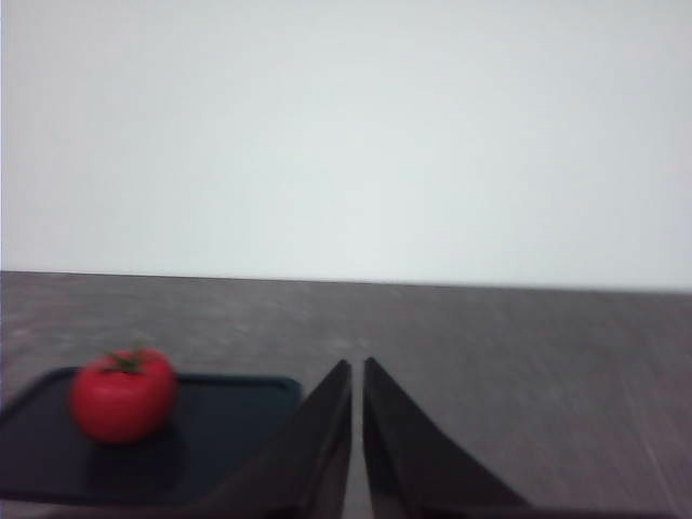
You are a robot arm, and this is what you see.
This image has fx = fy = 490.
Looking through the camera, the flat black tray located at (234, 434) is about 42.1 centimeters away.
The distance between the lens and the spot at (314, 493) is 7.3 centimeters.
As the crow flies, the glossy red tomato located at (122, 396) to the flat black tray located at (234, 434) is 9.7 centimeters.
The range from the camera to the spot at (584, 117) is 65.5 centimeters.
The glossy red tomato located at (122, 396) has a depth from the camera of 38.2 centimeters.
